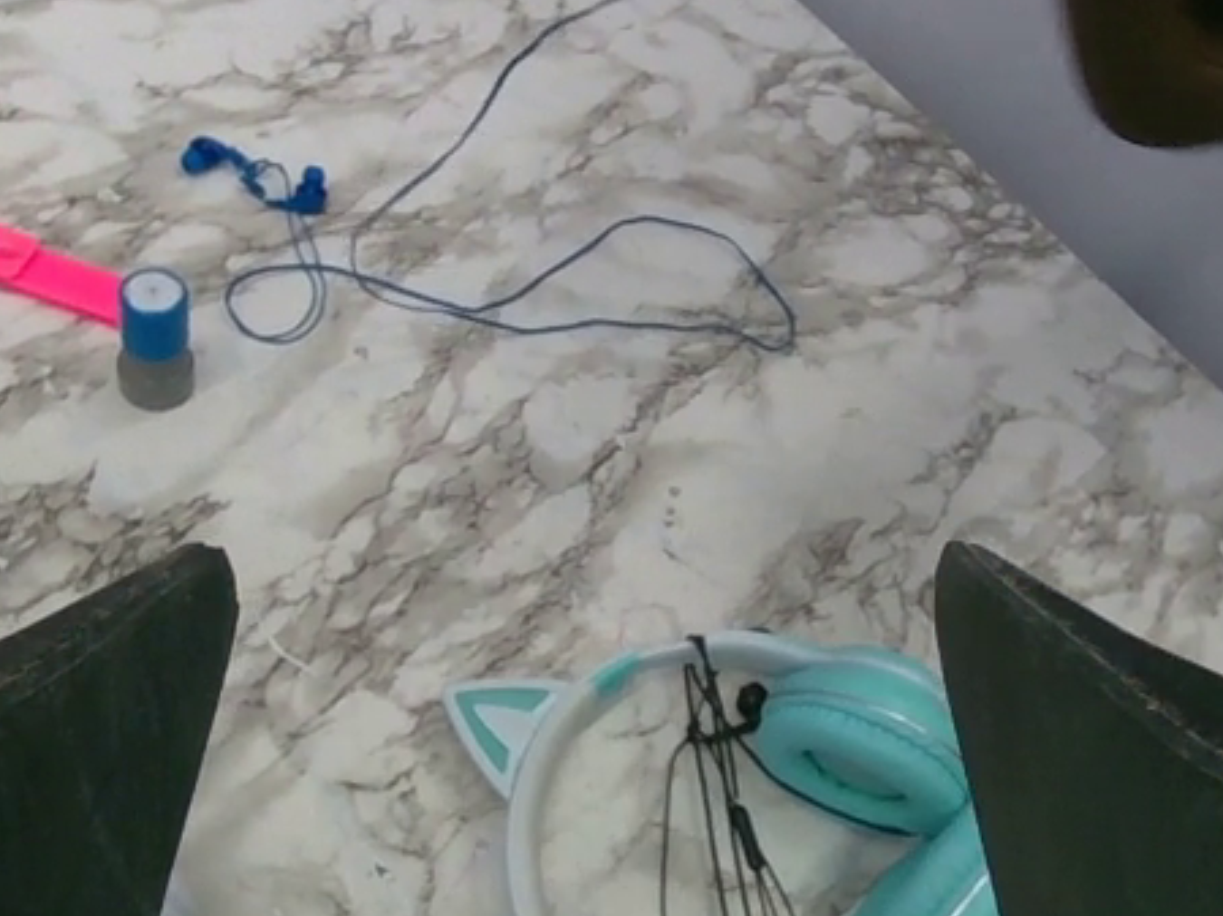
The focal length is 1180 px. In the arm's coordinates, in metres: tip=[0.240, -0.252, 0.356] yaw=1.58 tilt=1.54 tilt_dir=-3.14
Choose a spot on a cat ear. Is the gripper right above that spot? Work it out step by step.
Cat ear: pixel (495, 708)
Spot straight below the gripper: below the image
Error right in the image ≈ 0.042 m
Error up in the image ≈ 0.124 m
Image right, in the arm's axes = (cos(yaw), sin(yaw)) = (cos(1.58), sin(1.58)) = (-0.009, 1.000)
Image up, in the arm's axes = (-sin(yaw), cos(yaw)) = (-1.000, -0.009)
Move = error right · image right + error up · image up = 0.042 · (-0.009, 1.000) + 0.124 · (-1.000, -0.009) = (-0.124, 0.041) m
Target = tip + move = (0.240, -0.252) + (-0.124, 0.041) = (0.116, -0.211) m
Distance to move = √((-0.124)² + 0.041²) = 0.131 m
Lined up (within 0.02 m)? 0.131 ≥ 0.02, so no
